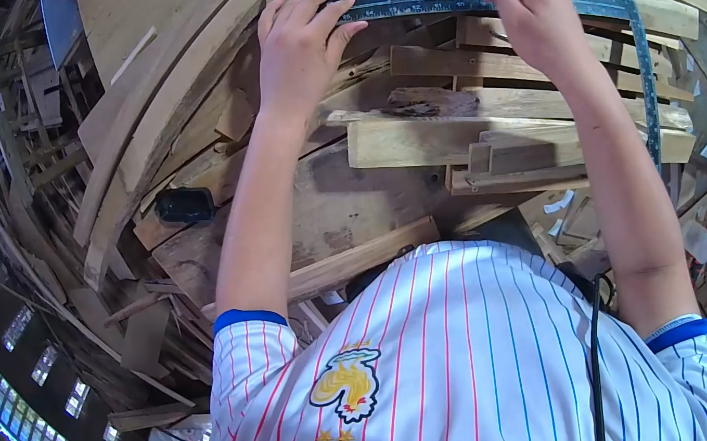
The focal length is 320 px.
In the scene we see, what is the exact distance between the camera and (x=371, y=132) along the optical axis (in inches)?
13.72

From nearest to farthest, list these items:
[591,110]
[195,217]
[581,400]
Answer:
1. [581,400]
2. [591,110]
3. [195,217]

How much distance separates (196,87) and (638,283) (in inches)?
22.33

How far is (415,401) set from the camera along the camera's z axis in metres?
0.191

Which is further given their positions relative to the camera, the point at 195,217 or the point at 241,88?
the point at 195,217

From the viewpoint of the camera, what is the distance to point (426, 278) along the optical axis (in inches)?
13.22

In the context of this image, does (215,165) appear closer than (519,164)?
No

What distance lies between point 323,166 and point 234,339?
0.852 feet

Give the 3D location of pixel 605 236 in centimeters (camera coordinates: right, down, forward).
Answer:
(25.9, 2.3, 25.9)

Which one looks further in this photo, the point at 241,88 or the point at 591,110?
the point at 241,88

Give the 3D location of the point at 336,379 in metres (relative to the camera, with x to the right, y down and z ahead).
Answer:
(-0.018, 0.123, 0.228)

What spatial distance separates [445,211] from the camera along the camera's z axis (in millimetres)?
477

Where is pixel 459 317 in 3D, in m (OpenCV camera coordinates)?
(0.088, 0.086, 0.258)

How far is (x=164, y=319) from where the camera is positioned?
5.253 ft

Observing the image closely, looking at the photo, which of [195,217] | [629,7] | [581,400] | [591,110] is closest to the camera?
[581,400]

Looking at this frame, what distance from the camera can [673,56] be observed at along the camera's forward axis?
34.39 inches

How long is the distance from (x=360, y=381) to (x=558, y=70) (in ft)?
0.950

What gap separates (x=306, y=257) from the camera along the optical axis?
0.522 m

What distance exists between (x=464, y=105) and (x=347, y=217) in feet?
0.774

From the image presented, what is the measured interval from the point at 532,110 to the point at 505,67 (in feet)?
0.223

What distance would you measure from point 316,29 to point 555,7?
0.705 feet

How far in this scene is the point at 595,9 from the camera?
249 millimetres

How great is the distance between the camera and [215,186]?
0.478 m
